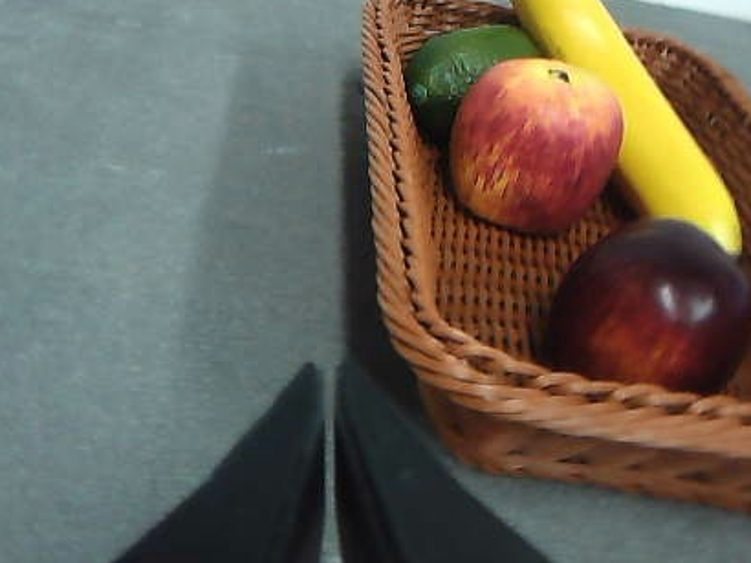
Working up from the photo's lower edge, would the banana be met later than the green fruit at x=446, y=66?
no
A vertical line sweeps across the photo from right to left. Which does it reach last, the green fruit at x=446, y=66 or the banana?
the green fruit
Which would survive longer if the image were gradually cropped from the left: the apple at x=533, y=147 or the banana?
the banana
With the gripper at the image centre, which of its sides is less likely to bump the apple, right or left?
left
